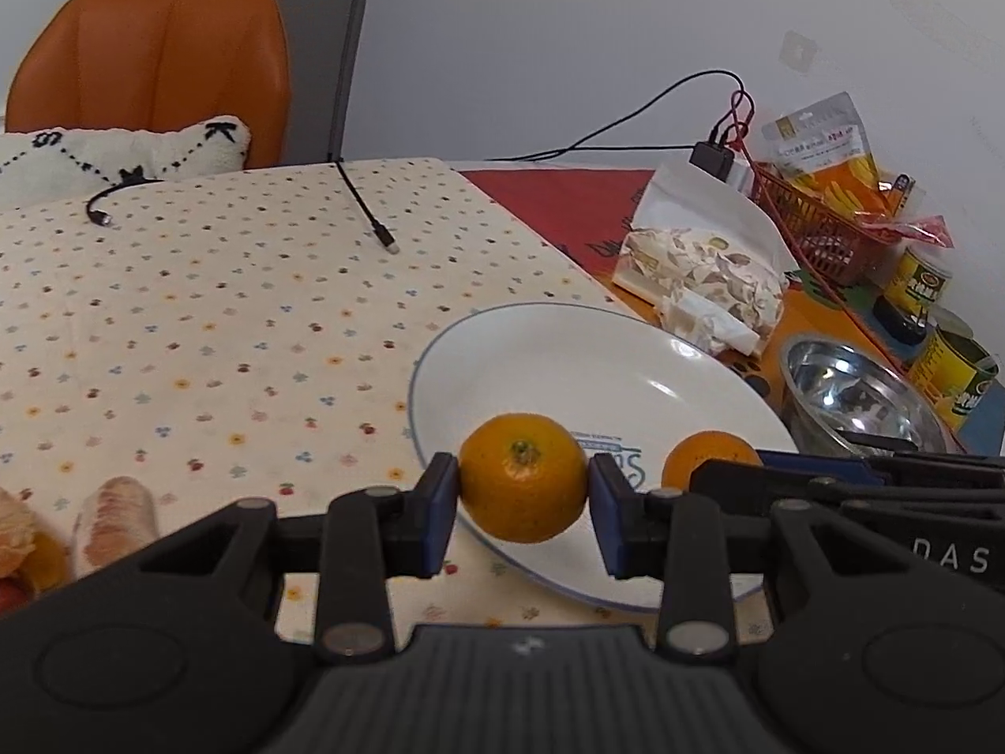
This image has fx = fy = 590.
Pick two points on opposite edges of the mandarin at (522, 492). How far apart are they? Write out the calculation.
Real size ≈ 3.6 cm
Edge pixels: (522, 414), (522, 543)
Size in the image = 543 - 414 = 129 px
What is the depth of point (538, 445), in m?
0.154
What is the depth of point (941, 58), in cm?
58.5
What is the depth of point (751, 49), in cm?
79.9
